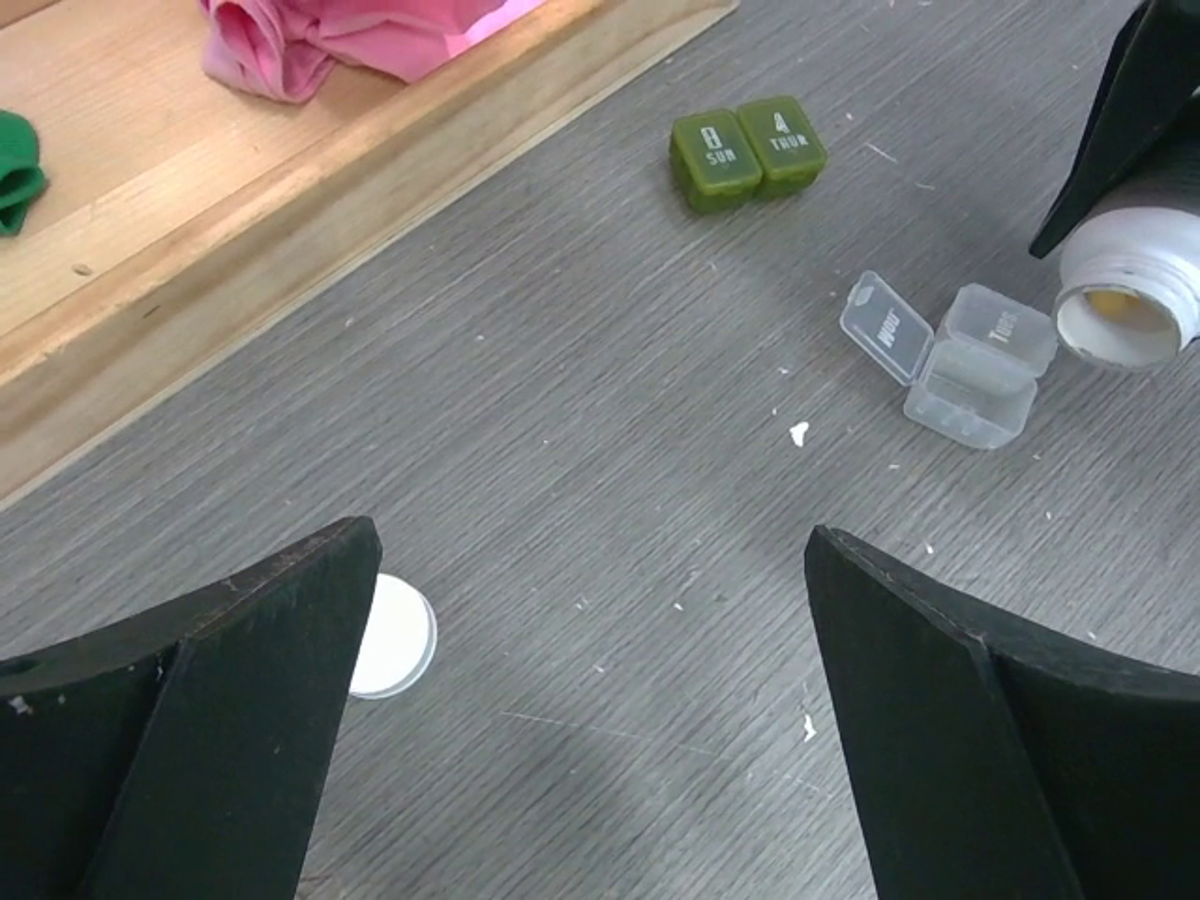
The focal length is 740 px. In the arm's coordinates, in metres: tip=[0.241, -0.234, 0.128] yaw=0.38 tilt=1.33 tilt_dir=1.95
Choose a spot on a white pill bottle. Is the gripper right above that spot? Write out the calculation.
White pill bottle: at (1127, 308)
Where the gripper would land: (587, 643)
Offset right in the image ~ 0.160 m
Offset up in the image ~ 0.086 m
Image right, in the arm's axes = (cos(yaw), sin(yaw)) = (cos(0.38), sin(0.38)) = (0.929, 0.371)
Image up, in the arm's axes = (-sin(yaw), cos(yaw)) = (-0.371, 0.929)
Move = offset right * image right + offset up * image up = 0.160 * (0.929, 0.371) + 0.086 * (-0.371, 0.929) = (0.117, 0.139) m
Target = tip + move = (0.241, -0.234) + (0.117, 0.139) = (0.358, -0.095) m
Length of the move = sqrt(0.117**2 + 0.139**2) = 0.182 m
Lined up (within 0.02 m)? 0.182 >= 0.02, so no
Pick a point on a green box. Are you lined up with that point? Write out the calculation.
Green box: at (715, 164)
Where the gripper would land: (587, 643)
Offset right in the image ~ 0.050 m
Offset up in the image ~ 0.189 m
Image right, in the arm's axes = (cos(yaw), sin(yaw)) = (cos(0.38), sin(0.38)) = (0.929, 0.371)
Image up, in the arm's axes = (-sin(yaw), cos(yaw)) = (-0.371, 0.929)
Move = offset right * image right + offset up * image up = 0.050 * (0.929, 0.371) + 0.189 * (-0.371, 0.929) = (-0.024, 0.194) m
Target = tip + move = (0.241, -0.234) + (-0.024, 0.194) = (0.217, -0.040) m
Length of the move = sqrt((-0.024)**2 + 0.194**2) = 0.195 m
Lined up (within 0.02 m)? 0.195 >= 0.02, so no
